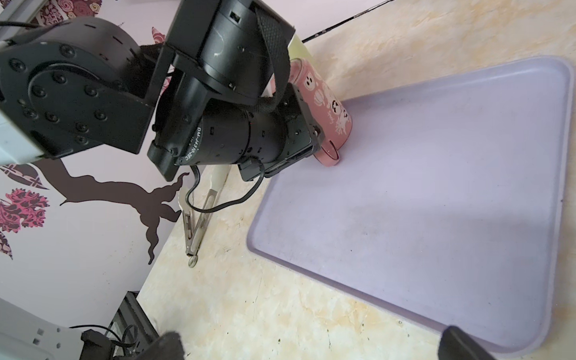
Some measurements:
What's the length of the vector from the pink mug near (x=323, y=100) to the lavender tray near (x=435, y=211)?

approx. 18.7 centimetres

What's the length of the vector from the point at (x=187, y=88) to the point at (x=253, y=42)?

approx. 5.8 centimetres

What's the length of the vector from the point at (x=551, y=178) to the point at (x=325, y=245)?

approx. 23.6 centimetres

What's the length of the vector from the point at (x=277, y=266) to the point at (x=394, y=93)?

approx. 29.0 centimetres

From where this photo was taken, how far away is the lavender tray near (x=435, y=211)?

approx. 26.5 centimetres

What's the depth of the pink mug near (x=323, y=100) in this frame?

approx. 35.1 centimetres

